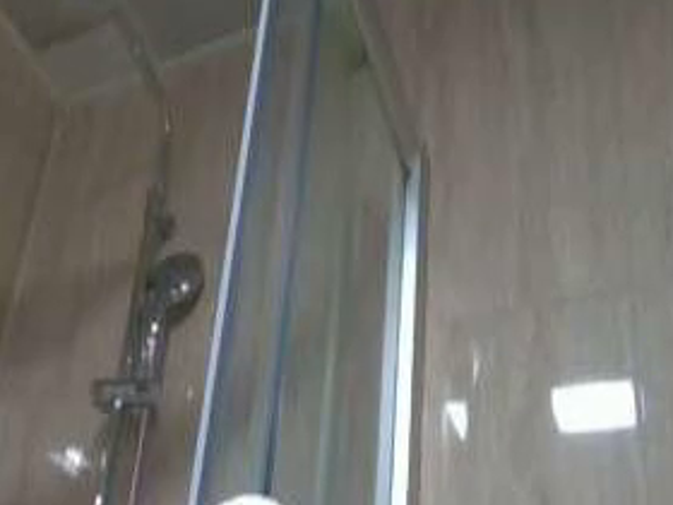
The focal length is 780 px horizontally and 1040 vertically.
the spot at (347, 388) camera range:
1064 millimeters
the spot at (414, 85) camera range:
1475 millimeters
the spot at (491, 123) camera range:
1376 millimeters
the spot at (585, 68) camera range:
1355 millimeters
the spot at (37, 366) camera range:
1497 millimeters
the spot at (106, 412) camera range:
1342 millimeters
